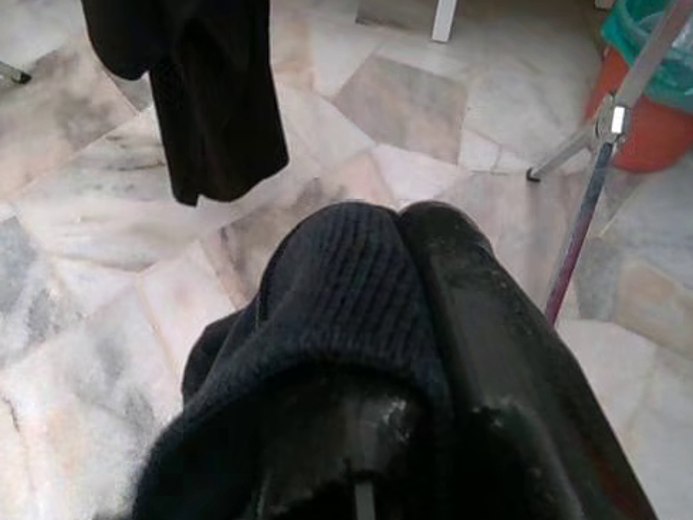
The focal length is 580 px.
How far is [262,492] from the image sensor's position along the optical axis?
76 mm

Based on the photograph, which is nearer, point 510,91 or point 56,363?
point 56,363

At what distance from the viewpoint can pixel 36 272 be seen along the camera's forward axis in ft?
2.983

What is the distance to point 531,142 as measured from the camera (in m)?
1.145

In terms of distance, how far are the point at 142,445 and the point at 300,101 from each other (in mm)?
732

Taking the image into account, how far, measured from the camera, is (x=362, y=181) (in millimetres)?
1060

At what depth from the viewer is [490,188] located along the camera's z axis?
106.8 cm

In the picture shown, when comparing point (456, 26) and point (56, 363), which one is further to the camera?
point (456, 26)

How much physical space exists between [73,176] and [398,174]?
0.599m

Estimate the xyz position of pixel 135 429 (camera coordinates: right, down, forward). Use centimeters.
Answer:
(-29.2, 23.4, 77.9)

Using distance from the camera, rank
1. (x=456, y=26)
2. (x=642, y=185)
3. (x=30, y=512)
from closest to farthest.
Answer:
(x=30, y=512)
(x=642, y=185)
(x=456, y=26)

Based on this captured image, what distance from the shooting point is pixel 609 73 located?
1031 mm

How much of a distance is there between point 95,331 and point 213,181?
0.293 meters

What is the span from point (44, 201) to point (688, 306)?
3.612 feet

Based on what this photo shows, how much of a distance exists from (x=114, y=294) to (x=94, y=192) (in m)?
0.227

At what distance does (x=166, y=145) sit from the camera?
0.765m

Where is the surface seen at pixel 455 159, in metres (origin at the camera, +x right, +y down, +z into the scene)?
(0.205, -0.191, 1.104)

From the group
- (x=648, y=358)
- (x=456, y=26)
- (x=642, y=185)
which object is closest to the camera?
(x=648, y=358)

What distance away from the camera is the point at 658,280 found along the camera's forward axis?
0.974 m

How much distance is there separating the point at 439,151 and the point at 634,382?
0.526m

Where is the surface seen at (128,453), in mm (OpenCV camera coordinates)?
(-295, 262, 760)

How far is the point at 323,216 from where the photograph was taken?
0.106m
